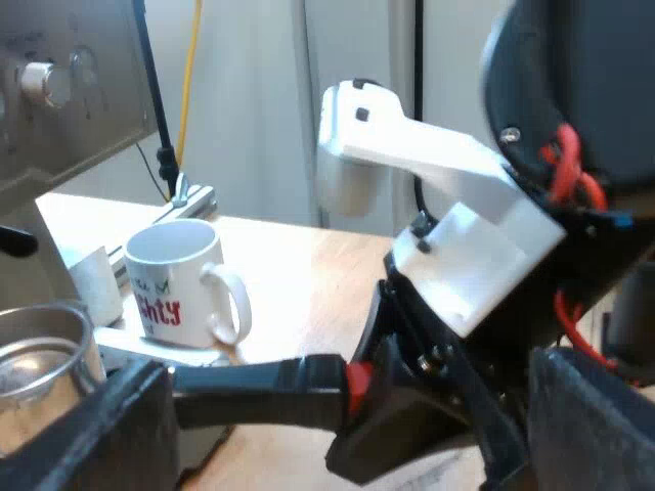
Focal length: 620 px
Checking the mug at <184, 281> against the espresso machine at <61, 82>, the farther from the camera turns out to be the mug.
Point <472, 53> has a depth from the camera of 1.291 meters.
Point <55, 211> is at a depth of 0.811 meters.
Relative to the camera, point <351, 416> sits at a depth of 0.243 meters.
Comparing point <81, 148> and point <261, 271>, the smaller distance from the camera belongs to point <81, 148>.
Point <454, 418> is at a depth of 0.222 meters.
